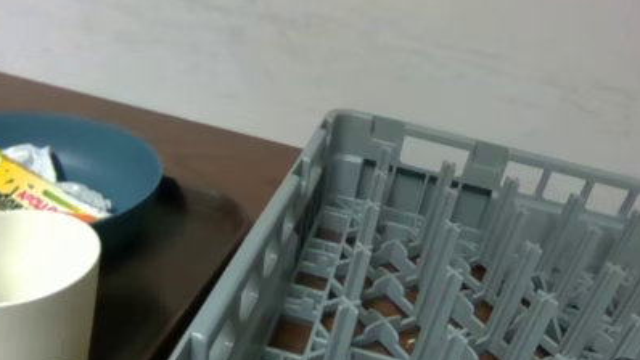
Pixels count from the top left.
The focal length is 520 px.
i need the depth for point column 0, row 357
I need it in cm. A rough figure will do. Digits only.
23
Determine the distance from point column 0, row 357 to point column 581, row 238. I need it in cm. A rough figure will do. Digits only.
45
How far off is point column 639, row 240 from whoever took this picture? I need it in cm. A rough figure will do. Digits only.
46
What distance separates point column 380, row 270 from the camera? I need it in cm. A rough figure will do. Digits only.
41
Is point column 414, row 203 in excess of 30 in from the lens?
No
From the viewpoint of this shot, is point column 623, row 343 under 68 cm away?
Yes
